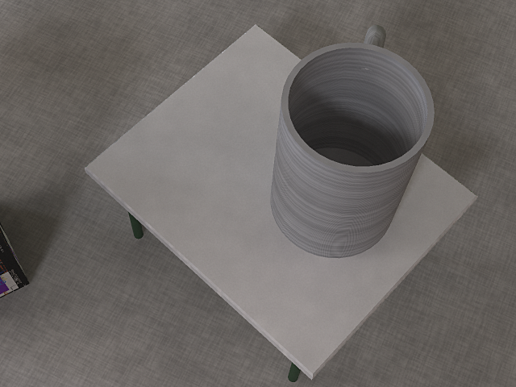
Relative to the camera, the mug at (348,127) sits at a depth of 17.5 inches.
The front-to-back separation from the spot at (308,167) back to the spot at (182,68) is 9.2 inches.
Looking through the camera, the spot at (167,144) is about 18.4 inches away.
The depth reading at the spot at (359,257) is 17.3 inches.
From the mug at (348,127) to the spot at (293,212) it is 2.5 inches.
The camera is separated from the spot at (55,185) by 21.8 inches.
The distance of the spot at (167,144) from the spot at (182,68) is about 5.8 inches.
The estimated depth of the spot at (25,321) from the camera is 20.1 inches.
